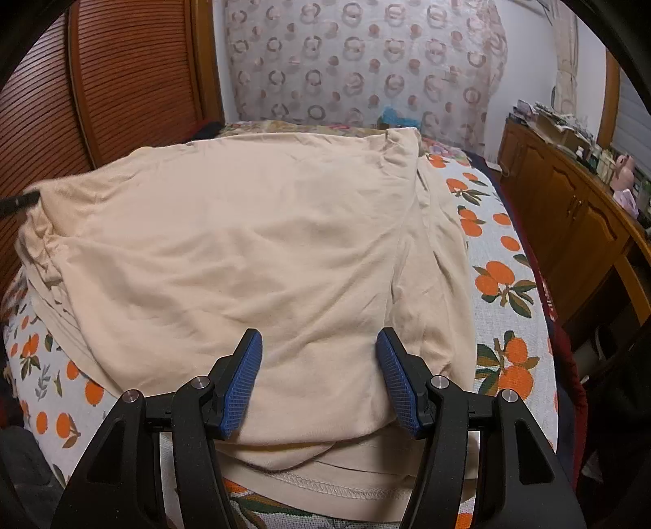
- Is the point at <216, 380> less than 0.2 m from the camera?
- Yes.
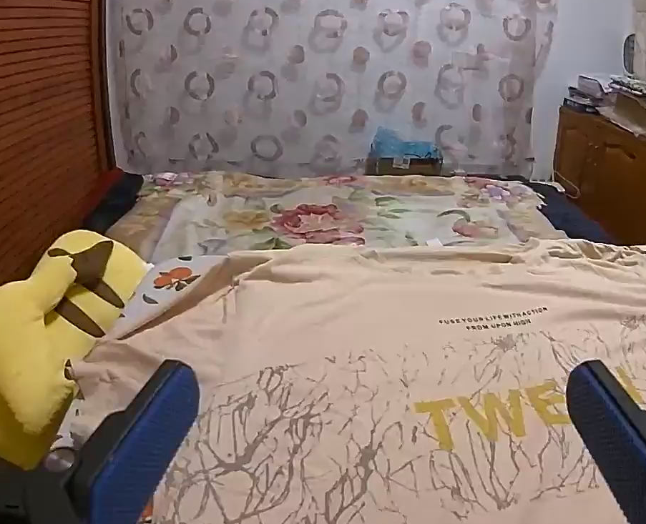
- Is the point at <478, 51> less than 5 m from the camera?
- Yes.
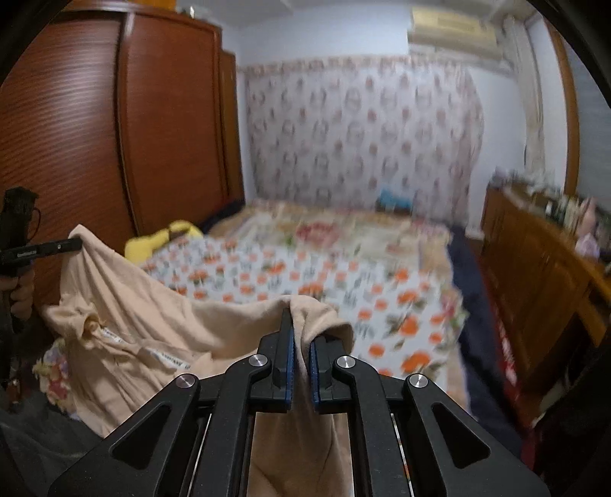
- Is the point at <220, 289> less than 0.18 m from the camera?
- No.
